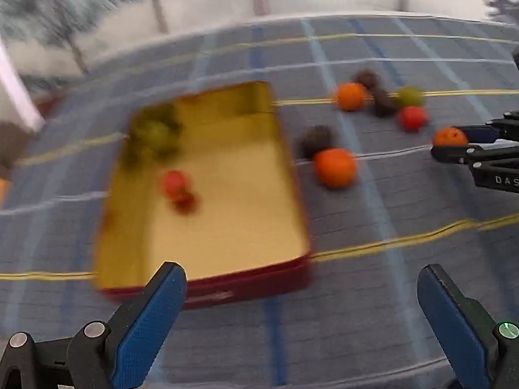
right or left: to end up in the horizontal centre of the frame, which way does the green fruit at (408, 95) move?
left
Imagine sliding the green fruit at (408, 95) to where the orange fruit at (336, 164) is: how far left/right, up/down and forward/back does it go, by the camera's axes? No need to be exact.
left by 10cm, down by 9cm, back by 7cm
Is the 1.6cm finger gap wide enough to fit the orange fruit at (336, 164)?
no
